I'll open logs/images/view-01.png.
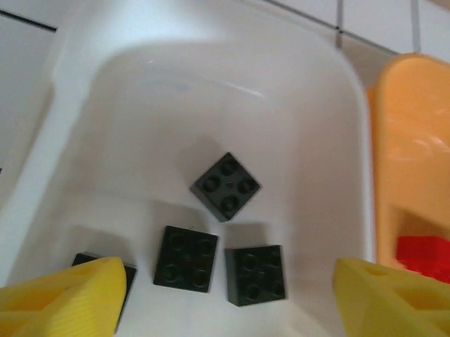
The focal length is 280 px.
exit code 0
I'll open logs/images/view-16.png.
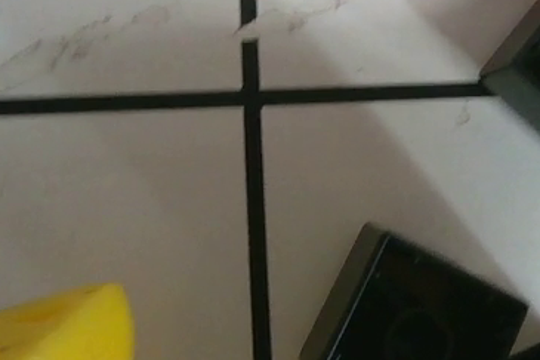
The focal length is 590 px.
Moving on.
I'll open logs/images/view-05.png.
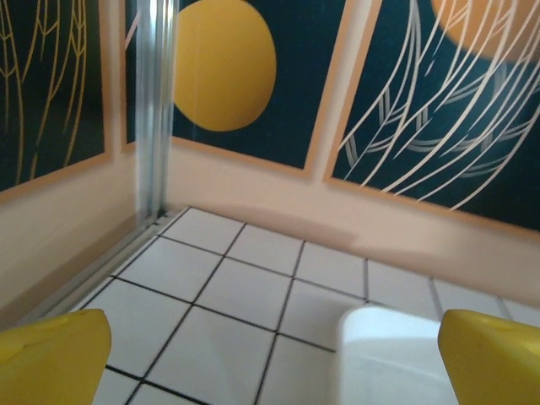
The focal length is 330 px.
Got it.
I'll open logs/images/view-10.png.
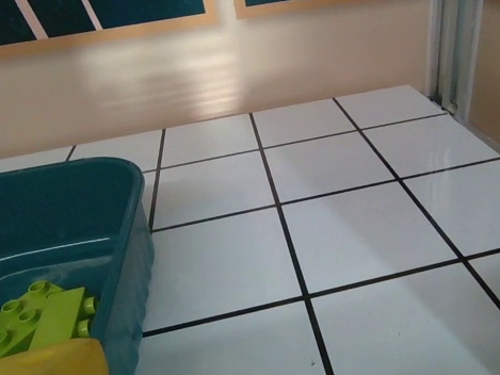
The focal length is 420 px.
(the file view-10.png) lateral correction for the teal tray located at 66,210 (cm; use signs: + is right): -16.3
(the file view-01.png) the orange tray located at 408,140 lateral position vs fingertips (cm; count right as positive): 16.6
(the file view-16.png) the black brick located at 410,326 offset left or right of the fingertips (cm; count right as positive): 0.8
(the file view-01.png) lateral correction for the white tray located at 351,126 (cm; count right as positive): 7.4
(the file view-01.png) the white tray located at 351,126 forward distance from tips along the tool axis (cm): 8.9
